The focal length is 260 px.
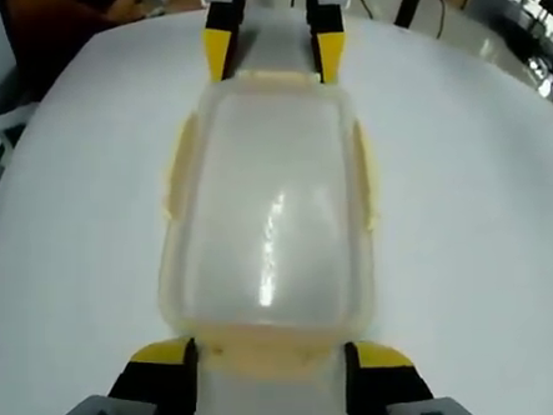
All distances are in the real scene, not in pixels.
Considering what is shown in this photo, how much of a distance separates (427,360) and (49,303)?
23.4 centimetres

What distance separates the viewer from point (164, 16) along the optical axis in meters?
0.27

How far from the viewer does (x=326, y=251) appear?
13.7 cm

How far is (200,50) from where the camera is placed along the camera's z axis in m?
0.22

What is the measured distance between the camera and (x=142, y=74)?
0.20 m

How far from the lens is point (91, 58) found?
0.23 meters

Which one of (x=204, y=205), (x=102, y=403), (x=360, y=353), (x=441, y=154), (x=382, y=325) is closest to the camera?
(x=102, y=403)

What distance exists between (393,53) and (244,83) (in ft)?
0.57

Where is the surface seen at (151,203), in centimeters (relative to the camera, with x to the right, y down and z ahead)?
(-7.5, -0.4, 14.7)

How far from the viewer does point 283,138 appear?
0.546 ft

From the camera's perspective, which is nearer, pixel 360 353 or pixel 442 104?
pixel 360 353

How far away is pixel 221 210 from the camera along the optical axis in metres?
0.14

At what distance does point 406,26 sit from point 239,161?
1.767 ft

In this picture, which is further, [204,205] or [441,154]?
[441,154]

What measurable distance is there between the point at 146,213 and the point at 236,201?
56 millimetres

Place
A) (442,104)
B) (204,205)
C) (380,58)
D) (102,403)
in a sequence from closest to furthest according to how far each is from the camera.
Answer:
(102,403) → (204,205) → (442,104) → (380,58)

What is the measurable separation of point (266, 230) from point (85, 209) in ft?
0.40

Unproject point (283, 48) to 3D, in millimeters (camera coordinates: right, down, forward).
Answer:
(8, -152, 219)

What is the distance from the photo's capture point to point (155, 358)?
0.08 meters

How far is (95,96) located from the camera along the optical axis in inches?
7.62

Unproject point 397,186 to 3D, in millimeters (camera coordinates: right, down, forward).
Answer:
(77, -14, 157)

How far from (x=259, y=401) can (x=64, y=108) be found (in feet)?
0.98

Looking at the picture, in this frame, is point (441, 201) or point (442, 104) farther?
point (442, 104)
